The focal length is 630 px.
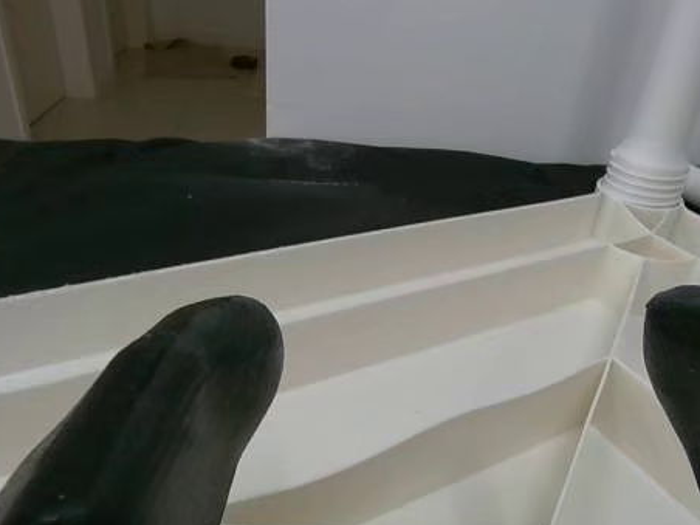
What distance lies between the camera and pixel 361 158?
1.602 ft

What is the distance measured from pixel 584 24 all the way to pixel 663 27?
13.3cm

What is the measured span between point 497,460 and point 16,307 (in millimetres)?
180

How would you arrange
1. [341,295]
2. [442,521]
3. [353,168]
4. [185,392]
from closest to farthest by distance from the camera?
[185,392] → [442,521] → [341,295] → [353,168]

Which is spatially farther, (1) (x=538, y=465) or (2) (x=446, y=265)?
(2) (x=446, y=265)

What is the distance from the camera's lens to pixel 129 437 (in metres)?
0.064

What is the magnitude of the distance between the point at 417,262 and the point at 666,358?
218 millimetres

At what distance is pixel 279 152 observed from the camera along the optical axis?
19.43 inches

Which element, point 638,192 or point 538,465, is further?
point 638,192

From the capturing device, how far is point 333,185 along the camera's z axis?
1.545 ft

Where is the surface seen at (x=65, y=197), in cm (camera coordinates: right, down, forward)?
(-18.7, -4.3, 43.4)

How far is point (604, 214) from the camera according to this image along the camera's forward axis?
36.2 cm

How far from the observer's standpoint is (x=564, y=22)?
0.454 metres

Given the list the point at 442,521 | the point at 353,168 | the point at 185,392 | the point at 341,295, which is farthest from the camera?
the point at 353,168

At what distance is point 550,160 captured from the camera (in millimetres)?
500

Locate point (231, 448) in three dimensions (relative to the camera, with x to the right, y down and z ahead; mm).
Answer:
(-16, 25, 85)

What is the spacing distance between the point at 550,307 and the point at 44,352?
22.8cm

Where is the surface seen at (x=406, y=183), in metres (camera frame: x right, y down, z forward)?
(0.044, -0.060, 0.478)

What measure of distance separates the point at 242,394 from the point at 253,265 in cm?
18.0

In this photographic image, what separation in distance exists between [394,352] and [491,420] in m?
0.066

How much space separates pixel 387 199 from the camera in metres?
0.465

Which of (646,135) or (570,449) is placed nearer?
(570,449)

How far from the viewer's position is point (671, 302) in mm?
91
